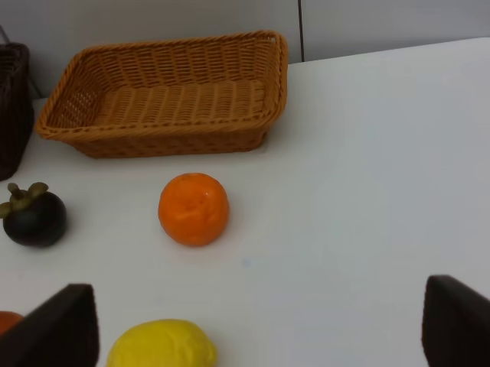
shift to point the fingers at the yellow lemon (centimetres; use signs: + is right and down) = (-5.2, +16.7)
the orange @ (193, 208) forward distance from tips along the approach axis (centimetres) = 30.4
camera depth of the yellow lemon (centimetres) = 34.5
